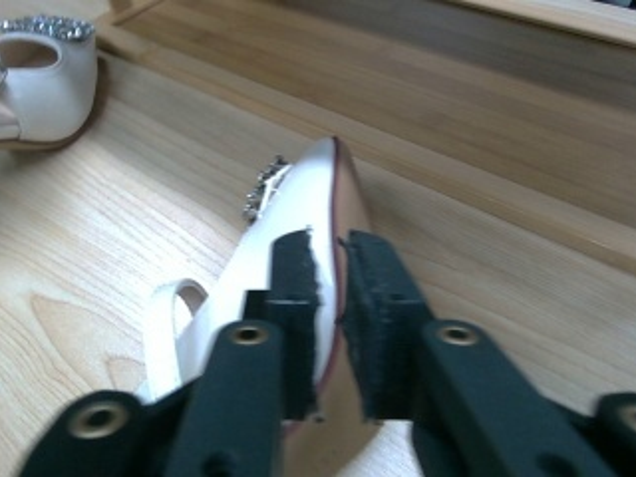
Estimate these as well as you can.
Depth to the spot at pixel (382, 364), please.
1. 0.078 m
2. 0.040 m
1.
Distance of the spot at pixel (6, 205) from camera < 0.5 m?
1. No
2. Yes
2.
